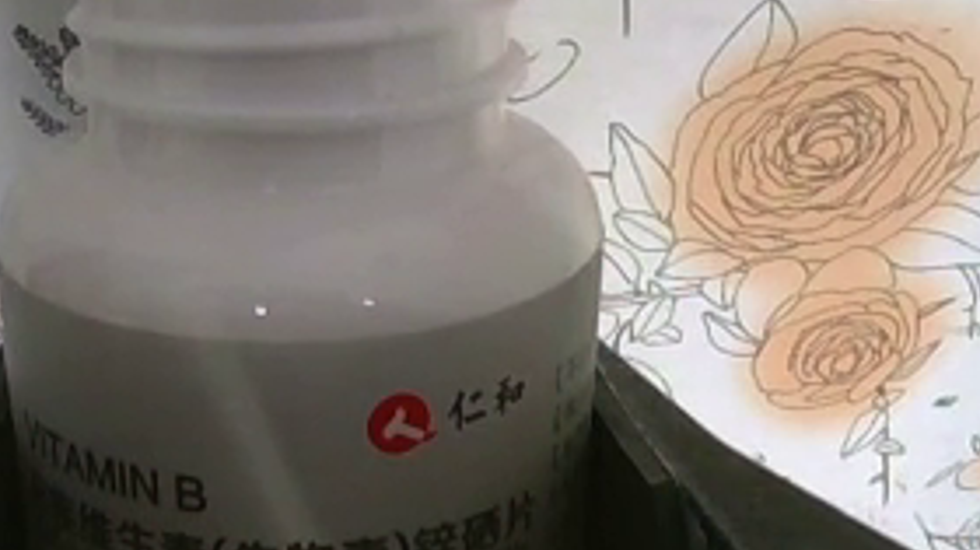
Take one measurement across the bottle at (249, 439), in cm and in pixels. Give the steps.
Real span ≈ 4.4 cm
Endpoints: (19, 428), (582, 456)
Span in pixels = √((582 − 19)² + (456 − 428)²) = 564 px
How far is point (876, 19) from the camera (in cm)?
17.0
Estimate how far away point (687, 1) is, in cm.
16.5
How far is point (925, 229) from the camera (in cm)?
19.5
